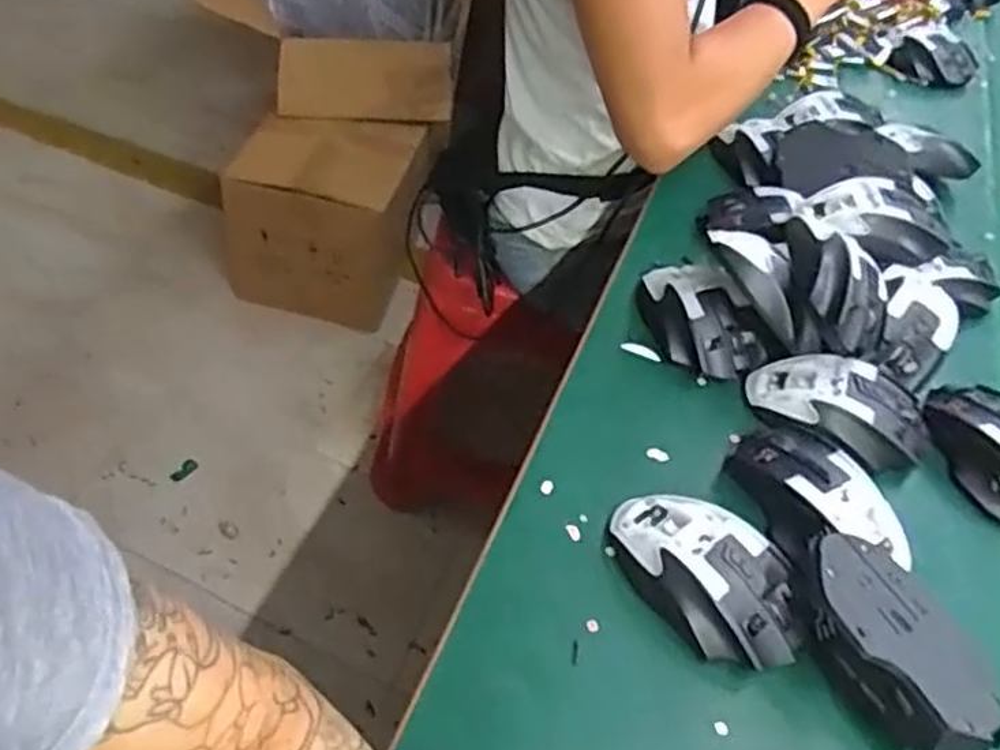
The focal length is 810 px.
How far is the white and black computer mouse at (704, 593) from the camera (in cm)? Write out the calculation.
Endpoints: (630, 498), (794, 662)
Physical size ≈ 13.4 cm
Apparent size = √((794 - 630)² + (662 - 498)²) = 232 px
Depth = focal length × physical size / apparent size = 810 × 13.4 / 232 = 46.8 cm
